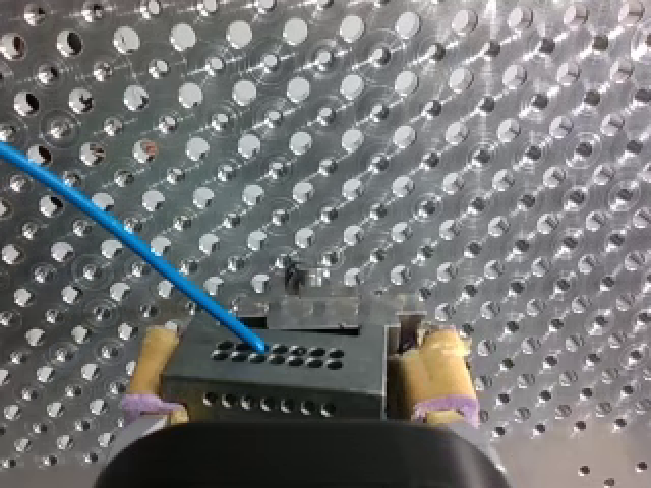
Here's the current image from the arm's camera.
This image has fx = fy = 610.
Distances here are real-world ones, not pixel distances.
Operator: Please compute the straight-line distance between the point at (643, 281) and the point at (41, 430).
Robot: 280 millimeters
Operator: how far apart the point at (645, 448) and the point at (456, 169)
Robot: 184 millimeters
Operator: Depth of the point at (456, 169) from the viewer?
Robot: 246 millimeters
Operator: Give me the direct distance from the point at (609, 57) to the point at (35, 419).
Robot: 285 millimeters
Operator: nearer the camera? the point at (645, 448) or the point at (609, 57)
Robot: the point at (609, 57)
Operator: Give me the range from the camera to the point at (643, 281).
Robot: 274 millimeters
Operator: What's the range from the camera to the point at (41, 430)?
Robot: 280 millimeters
